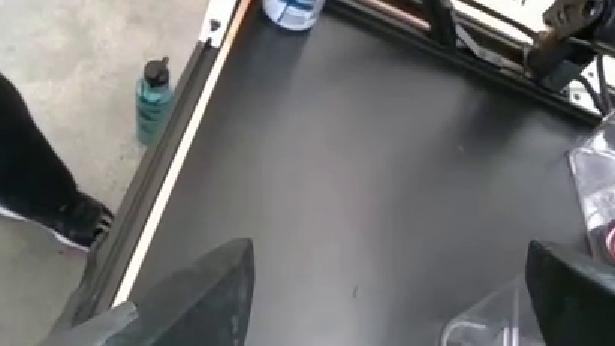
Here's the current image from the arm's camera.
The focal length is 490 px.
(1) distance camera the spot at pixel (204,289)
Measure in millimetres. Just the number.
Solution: 81
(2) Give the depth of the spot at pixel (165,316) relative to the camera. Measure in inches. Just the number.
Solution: 2.8
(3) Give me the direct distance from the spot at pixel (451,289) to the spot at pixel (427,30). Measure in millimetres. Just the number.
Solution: 292
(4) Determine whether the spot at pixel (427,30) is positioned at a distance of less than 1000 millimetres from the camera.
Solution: yes
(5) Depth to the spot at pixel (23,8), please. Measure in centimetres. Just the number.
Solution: 141.7
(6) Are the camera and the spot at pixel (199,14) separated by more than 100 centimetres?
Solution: yes
